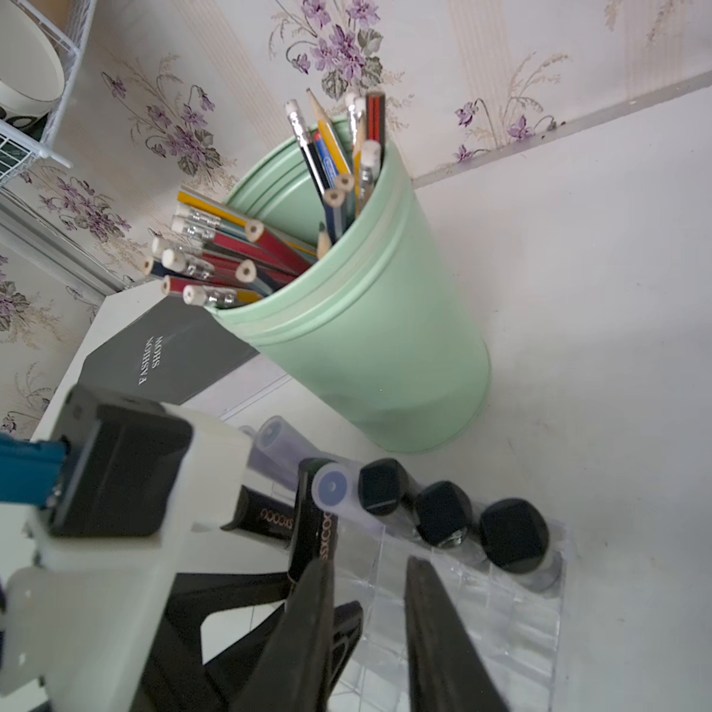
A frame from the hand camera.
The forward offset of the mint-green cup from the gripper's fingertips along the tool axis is 3.5 in.
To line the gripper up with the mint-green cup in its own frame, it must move 0.9 in up.
